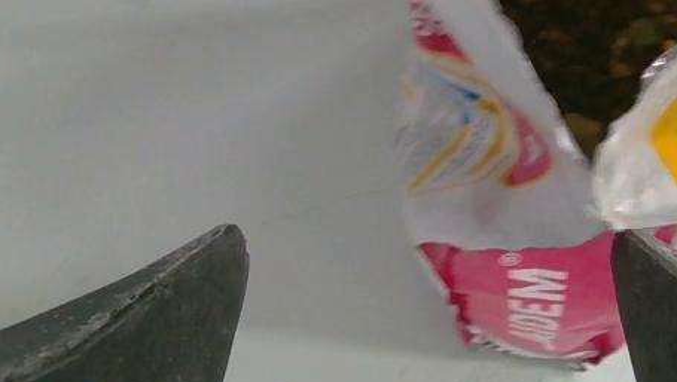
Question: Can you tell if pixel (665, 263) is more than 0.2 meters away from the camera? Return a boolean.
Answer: False

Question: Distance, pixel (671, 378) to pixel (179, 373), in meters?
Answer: approx 0.087 meters

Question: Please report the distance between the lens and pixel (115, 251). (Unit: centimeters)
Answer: Pixel (115, 251) sits about 48.1 centimeters away.

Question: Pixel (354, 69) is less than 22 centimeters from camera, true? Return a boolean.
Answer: False

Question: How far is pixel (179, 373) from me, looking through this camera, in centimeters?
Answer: 11.8 centimeters.

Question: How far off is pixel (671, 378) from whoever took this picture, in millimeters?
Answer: Close to 106 millimeters.

